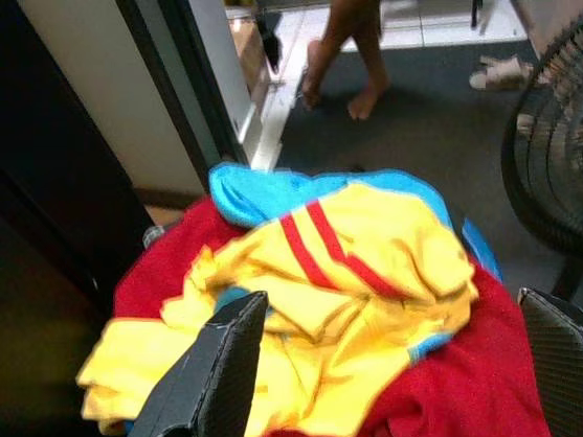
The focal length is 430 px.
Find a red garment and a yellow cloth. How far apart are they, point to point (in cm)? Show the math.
Red garment: at (154, 279), depth ~ 35.5 cm
Yellow cloth: at (336, 342), depth ~ 28.4 cm
Difference in the image plane ~ 15.6 cm
Depth difference = 35.5 - 28.4 = 7.1 cm
Total distance = sqrt(difference in the image plane**2 + depth difference**2) = sqrt(15.6**2 + 7.1**2) = 17.1 cm
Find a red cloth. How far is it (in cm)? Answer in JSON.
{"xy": [456, 429], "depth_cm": 23.0}
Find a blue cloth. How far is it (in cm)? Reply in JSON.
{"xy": [249, 198], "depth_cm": 36.1}
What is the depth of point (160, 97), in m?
0.893
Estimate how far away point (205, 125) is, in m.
1.067
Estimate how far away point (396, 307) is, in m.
0.301
